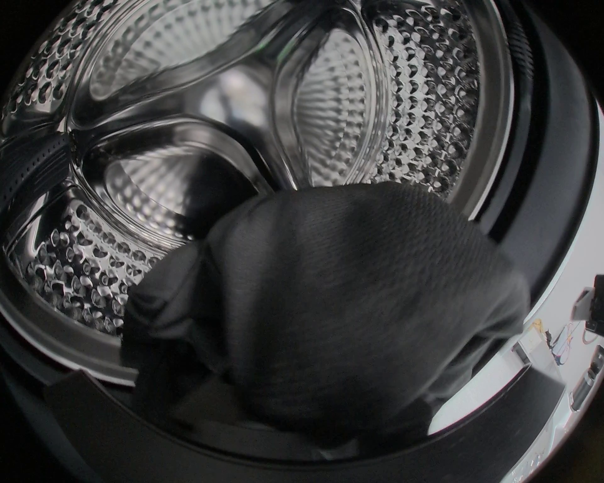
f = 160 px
From the camera, how far is the point at (287,94)?
It's 15.6 centimetres away.
From the camera, how far is the point at (327,168)?
It's 27.6 centimetres away.
From the camera, how far is the point at (301,100)?
It's 17.1 centimetres away.
From the camera, how far is the point at (317,136)?
It's 22.1 centimetres away.
From the camera, how far is the point at (178,115)?
It's 12.5 centimetres away.
